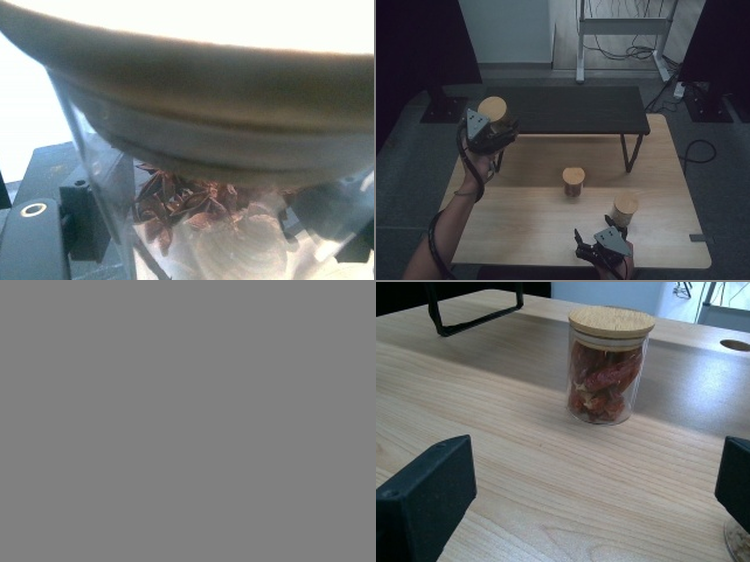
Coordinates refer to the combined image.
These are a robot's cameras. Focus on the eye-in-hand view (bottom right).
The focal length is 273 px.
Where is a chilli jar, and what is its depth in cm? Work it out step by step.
Pixel: (610, 367)
Edges: (609, 424), (612, 307)
Span in pixels = sqrt((612 - 609)^2 + (424 - 307)^2) = 117 px
True span ≈ 10.0 cm
Depth = focal length * true span / span in pixels = 273 * 10.0 / 117 = 23.3 cm
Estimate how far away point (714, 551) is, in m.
0.156
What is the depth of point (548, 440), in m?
0.226
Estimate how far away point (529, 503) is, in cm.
17.5
